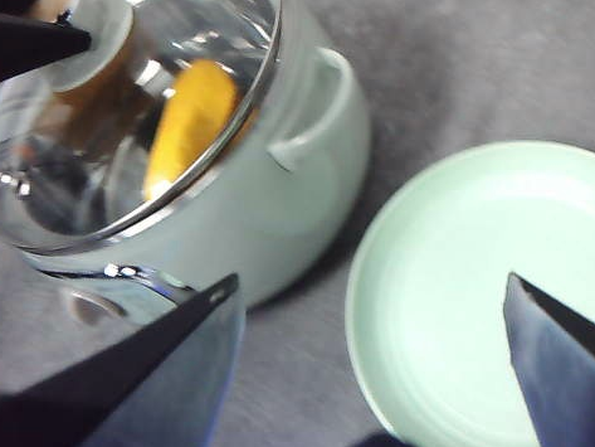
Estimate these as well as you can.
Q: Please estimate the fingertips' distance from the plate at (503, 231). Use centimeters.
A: Around 24.4 centimeters, I'd say.
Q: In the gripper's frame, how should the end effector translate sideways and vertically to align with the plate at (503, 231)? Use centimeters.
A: Move 8.3 centimeters right and 9.1 centimeters down.
